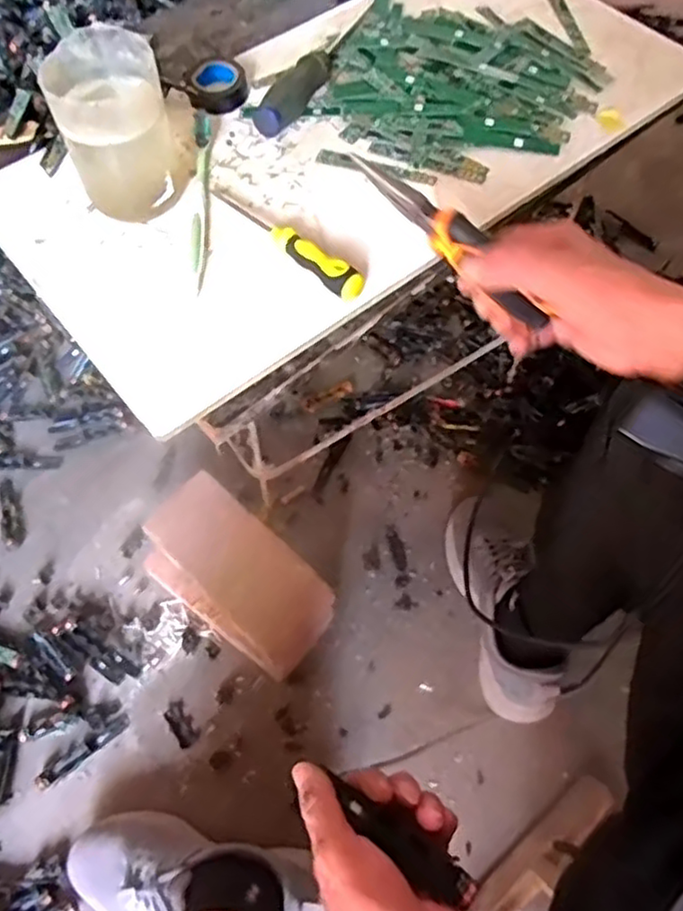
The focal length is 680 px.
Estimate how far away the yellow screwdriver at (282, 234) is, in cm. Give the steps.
Edge pixels: (215, 187), (357, 297)
True size across the line of sight: about 13.6 cm
Apparent size = sqrt((357 - 215)^2 + (297 - 187)^2) = 180 px
Distance from the camera = focal length * true size / apparent size = 680 * 13.6 / 180 = 51.4 cm
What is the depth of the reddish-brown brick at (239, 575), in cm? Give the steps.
Edge pixels: (158, 506), (313, 647)
True size across the line of sight: about 25.9 cm
Apparent size = sqrt((313 - 158)^2 + (647 - 506)^2) = 210 px
Distance from the camera = focal length * true size / apparent size = 680 * 25.9 / 210 = 83.9 cm
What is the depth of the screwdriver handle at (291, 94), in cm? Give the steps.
Edge pixels: (323, 51), (261, 134)
True size across the line of sight: about 8.8 cm
Apparent size = sqrt((323 - 261)^2 + (134 - 51)^2) = 104 px
Distance from the camera = focal length * true size / apparent size = 680 * 8.8 / 104 = 57.5 cm
